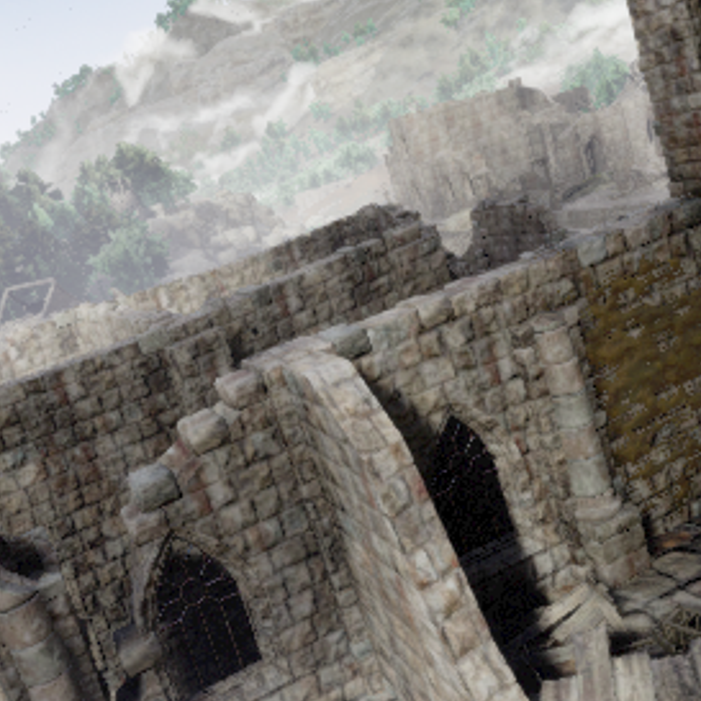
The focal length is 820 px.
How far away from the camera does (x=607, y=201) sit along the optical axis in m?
70.1

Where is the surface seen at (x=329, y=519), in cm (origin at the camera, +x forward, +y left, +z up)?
(1372, 43, -281)

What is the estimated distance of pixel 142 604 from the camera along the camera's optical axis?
41.4 ft

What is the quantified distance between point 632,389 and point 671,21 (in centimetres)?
699

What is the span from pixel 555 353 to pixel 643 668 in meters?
5.61

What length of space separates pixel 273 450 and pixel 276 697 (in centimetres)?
419

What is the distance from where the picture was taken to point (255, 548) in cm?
1342

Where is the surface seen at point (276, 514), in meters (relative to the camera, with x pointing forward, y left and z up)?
(13.53, 1.31, -2.72)

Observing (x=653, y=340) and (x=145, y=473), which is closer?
(x=145, y=473)

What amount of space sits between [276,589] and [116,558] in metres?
4.34

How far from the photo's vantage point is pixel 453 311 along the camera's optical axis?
1466 centimetres

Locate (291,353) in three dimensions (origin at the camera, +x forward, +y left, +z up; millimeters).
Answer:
(13608, 1060, -48)

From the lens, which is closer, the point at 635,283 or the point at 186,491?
the point at 186,491

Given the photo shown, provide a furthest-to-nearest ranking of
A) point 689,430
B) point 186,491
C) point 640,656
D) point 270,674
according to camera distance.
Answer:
point 689,430 → point 270,674 → point 186,491 → point 640,656

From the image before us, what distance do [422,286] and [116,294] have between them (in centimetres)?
2950

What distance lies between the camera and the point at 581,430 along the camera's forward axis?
50.6ft

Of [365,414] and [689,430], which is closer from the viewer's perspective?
[365,414]

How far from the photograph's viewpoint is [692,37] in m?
16.2

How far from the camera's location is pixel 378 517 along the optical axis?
11.6m

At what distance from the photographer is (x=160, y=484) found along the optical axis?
1253 centimetres

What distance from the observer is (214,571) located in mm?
17289

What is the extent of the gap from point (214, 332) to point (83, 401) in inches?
117

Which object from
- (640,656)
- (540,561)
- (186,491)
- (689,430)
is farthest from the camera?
(689,430)
